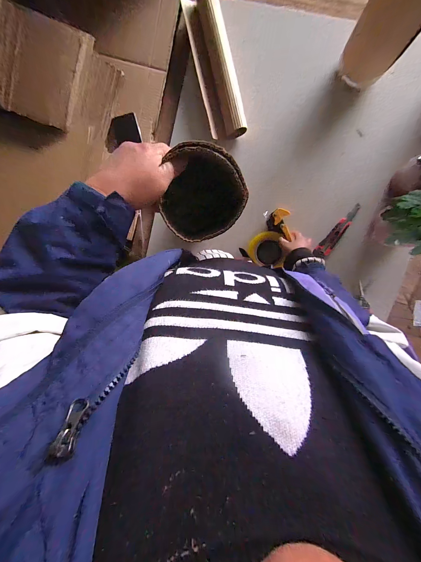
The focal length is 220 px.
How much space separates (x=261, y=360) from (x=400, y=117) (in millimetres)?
809

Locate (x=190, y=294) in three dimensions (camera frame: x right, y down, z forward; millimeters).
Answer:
(-20, 13, 218)

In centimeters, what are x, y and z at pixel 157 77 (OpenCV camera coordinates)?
(-15.4, -59.5, 63.2)

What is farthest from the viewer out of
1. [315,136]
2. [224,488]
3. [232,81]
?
[315,136]

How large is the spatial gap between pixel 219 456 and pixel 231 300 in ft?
0.427

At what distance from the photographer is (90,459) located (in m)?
0.116

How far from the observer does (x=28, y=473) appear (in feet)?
0.352

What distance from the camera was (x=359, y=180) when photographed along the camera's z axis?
2.173ft

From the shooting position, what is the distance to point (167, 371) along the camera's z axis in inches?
6.22

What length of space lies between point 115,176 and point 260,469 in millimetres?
285

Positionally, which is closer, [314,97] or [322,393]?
[322,393]

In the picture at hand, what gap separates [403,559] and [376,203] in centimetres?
78.6

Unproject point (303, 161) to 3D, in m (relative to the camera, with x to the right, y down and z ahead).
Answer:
(0.304, -0.392, 0.711)

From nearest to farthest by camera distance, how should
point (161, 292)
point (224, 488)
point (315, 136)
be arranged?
point (224, 488), point (161, 292), point (315, 136)

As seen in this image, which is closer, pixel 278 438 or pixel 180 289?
pixel 278 438

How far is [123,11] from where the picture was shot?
0.601m

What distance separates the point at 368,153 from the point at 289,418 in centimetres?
79.1

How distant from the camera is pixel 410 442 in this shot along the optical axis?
0.428 feet

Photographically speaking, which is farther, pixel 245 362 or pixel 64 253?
pixel 64 253

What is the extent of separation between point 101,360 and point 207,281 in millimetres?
128

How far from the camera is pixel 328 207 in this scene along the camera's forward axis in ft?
2.363

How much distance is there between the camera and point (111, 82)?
2.013 feet

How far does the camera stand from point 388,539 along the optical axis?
0.364ft
